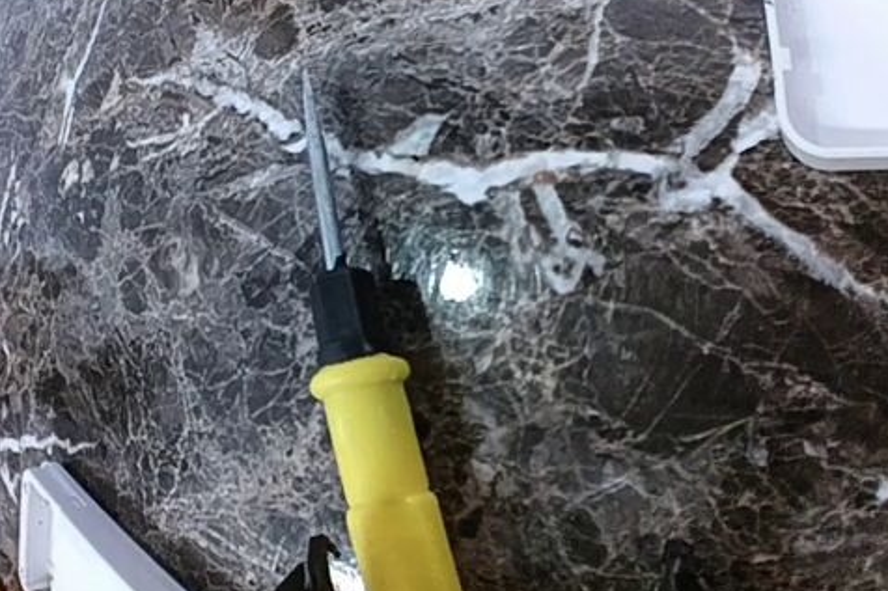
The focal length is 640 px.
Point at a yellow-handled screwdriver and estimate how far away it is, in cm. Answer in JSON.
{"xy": [396, 524], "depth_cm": 10.3}
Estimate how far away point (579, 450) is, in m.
0.11
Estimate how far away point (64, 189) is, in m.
0.20
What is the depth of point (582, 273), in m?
0.11
